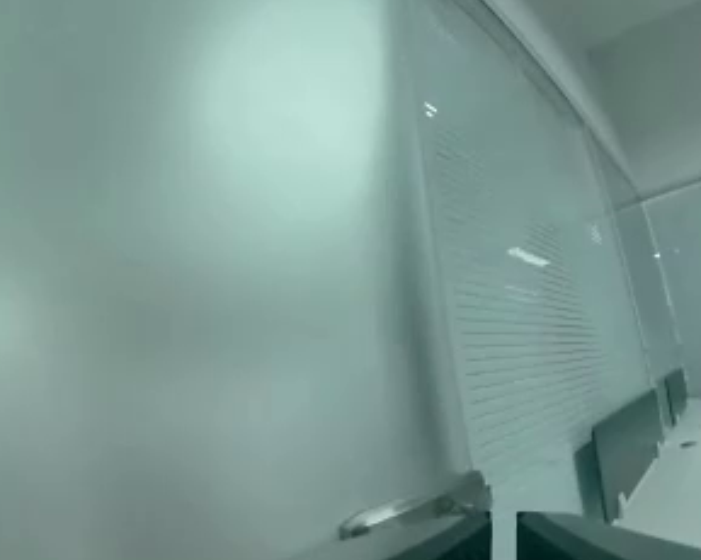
### Compare the spot at (690, 292) with the spot at (559, 393): which one is closer to the camera? Answer in a sentence.
In the comparison between the spot at (690, 292) and the spot at (559, 393), the closer to the camera is the spot at (559, 393).

### ok so the spot at (231, 284) and the spot at (466, 401), which one is further away from the camera in this shot
Answer in a sentence.
Ranking the spot at (231, 284) and the spot at (466, 401) by depth, the farther comes out as the spot at (466, 401).

### How far off is the spot at (675, 423) from whoever took this picture in cm? Roughly is fine. Answer in a sentence.
From where the picture was taken, the spot at (675, 423) is about 111 cm away.

### Is the spot at (394, 192) nearer to the point the photo was taken from than the spot at (580, 93)? Answer yes or no.
Yes.

### How far apart, point to point, are the spot at (690, 292) and the spot at (394, 192) in cm? Roughly is fine. Answer in a sentence.
A straight line from the spot at (690, 292) to the spot at (394, 192) would be 245 cm long.

### What's the spatial distance between the spot at (231, 284) and the spot at (466, 401) in cm? Roughly is fine. Answer in a sentence.
Going straight from the spot at (231, 284) to the spot at (466, 401) covers 33 cm.

### Between the spot at (675, 423) and the spot at (559, 393), how far is it in cm? Roughly is fine. Answer in a sentence.
The distance of the spot at (559, 393) from the spot at (675, 423) is about 121 cm.

